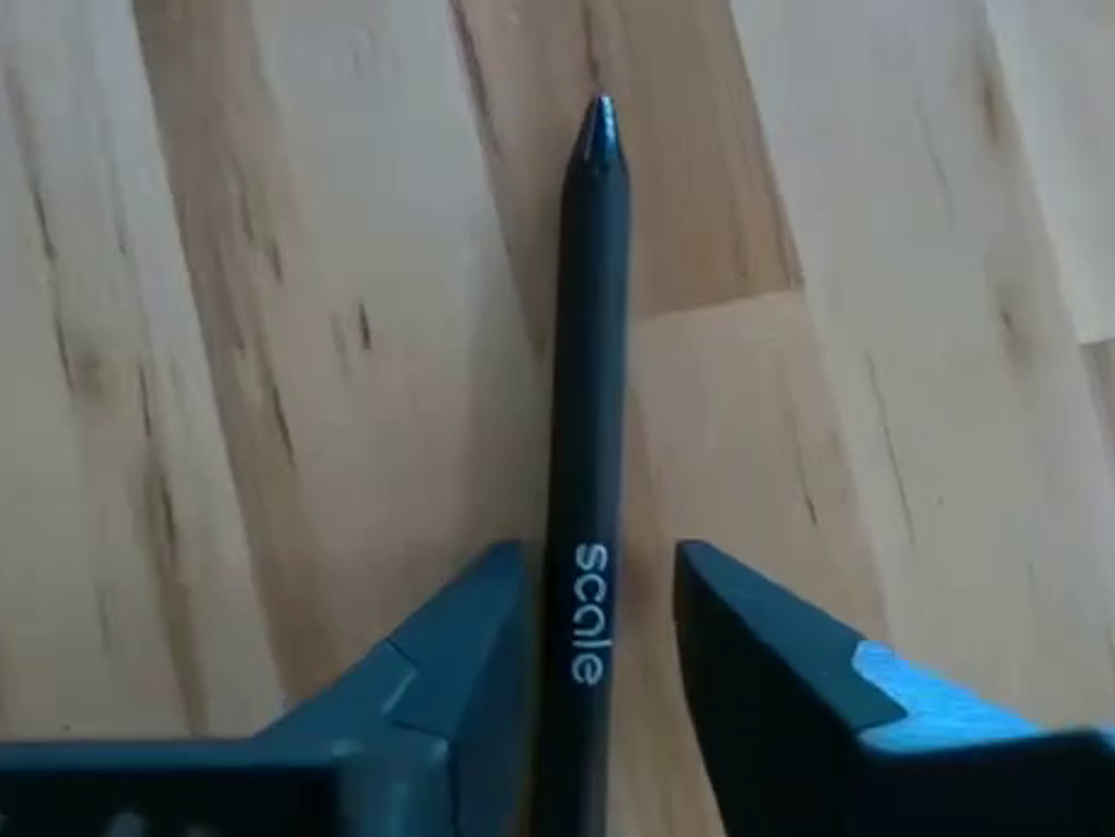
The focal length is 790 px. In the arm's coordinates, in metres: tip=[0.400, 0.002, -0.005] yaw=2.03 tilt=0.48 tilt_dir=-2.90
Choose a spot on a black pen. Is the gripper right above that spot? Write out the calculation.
Black pen: pixel (580, 462)
Going straight down, the gripper lands at: (612, 570)
Offset right in the image ≈ -0.005 m
Offset up in the image ≈ 0.015 m
Image right, in the arm's axes = (cos(yaw), sin(yaw)) = (cos(2.03), sin(2.03)) = (-0.443, 0.896)
Image up, in the arm's axes = (-sin(yaw), cos(yaw)) = (-0.896, -0.443)
Move = offset right × image right + offset up × image up = -0.005 × (-0.443, 0.896) + 0.015 × (-0.896, -0.443) = (-0.011, -0.011) m
New position = tip + move = (0.400, 0.002) + (-0.011, -0.011) = (0.389, -0.009) m
Length of the move = √((-0.011)² + (-0.011)²) = 0.016 m
Lined up (within 0.02 m)? 0.016 < 0.02, so yes
